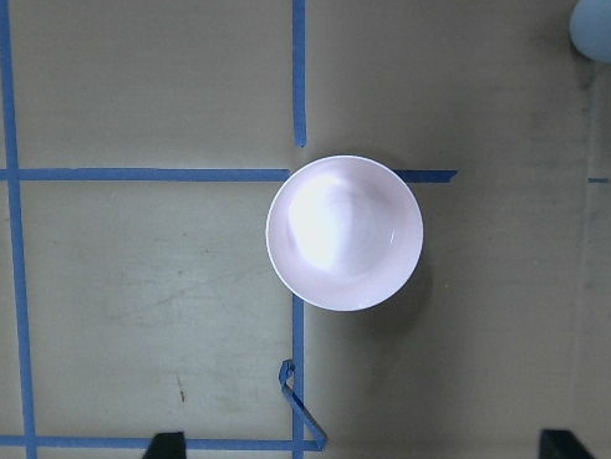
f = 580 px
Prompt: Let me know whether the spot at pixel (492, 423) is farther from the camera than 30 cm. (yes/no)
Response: Yes

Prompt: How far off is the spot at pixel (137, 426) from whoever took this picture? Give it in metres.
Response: Looking through the camera, the spot at pixel (137, 426) is about 0.513 m away.

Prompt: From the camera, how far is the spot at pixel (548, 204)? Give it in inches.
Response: Measured from the camera, the spot at pixel (548, 204) is 18.4 in away.

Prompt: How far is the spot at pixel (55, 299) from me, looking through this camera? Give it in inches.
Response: The distance from the camera to the spot at pixel (55, 299) is 19.6 in.

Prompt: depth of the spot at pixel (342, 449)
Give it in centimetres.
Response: The distance between the lens and the spot at pixel (342, 449) is 50.8 cm.

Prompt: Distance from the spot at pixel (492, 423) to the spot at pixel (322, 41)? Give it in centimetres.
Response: The direct distance between the spot at pixel (322, 41) and the spot at pixel (492, 423) works out to 35.4 cm.

